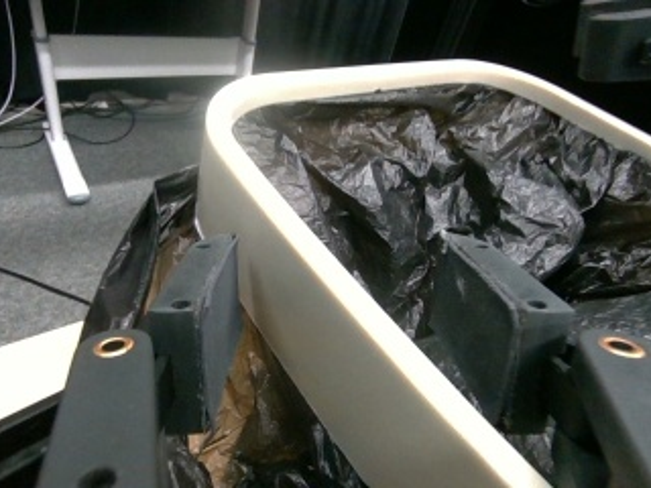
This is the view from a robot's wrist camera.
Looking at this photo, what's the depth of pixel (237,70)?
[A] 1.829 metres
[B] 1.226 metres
[A]
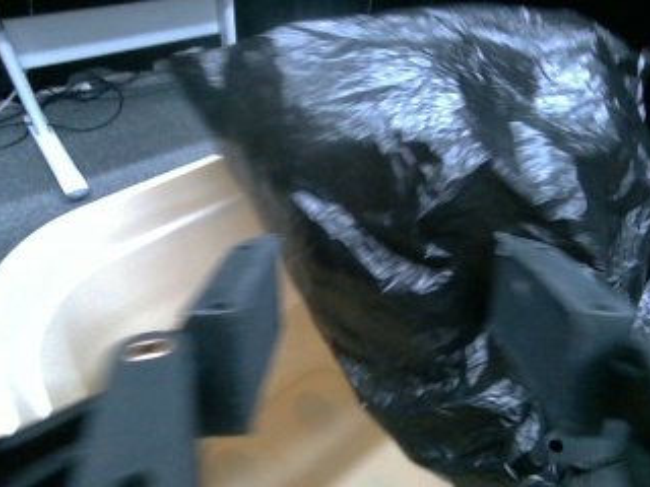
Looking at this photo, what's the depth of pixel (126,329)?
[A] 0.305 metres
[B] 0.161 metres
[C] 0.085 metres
[B]
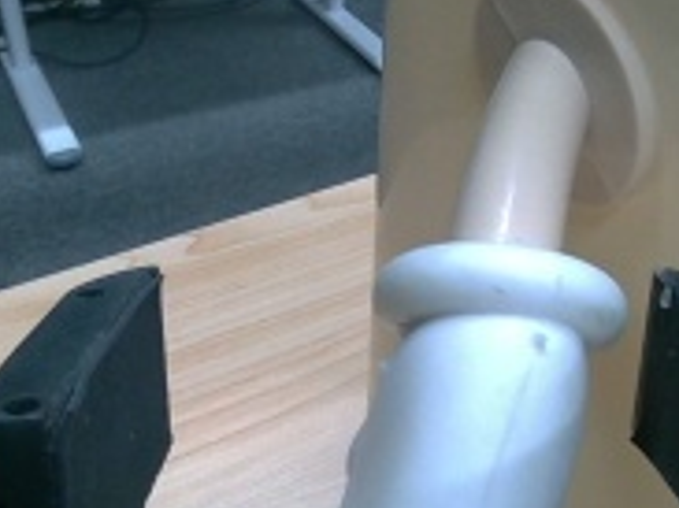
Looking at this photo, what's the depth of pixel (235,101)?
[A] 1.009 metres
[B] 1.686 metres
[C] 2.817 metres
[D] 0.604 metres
[B]
